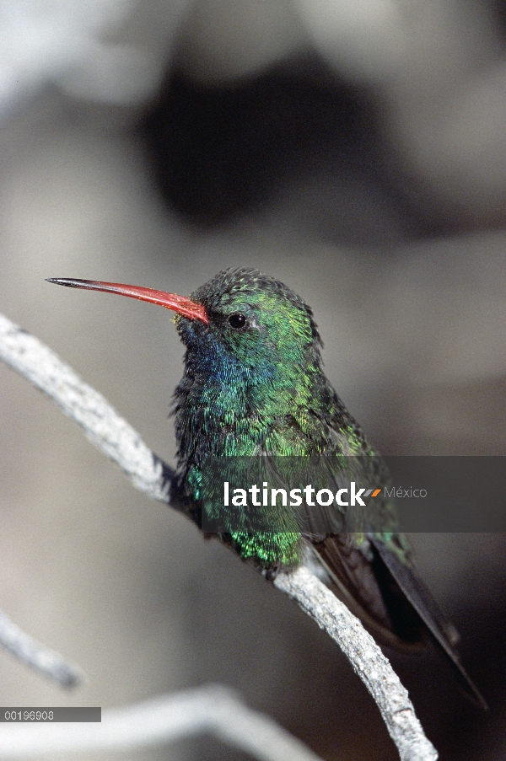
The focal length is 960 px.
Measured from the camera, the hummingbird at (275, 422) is 11 cm away.
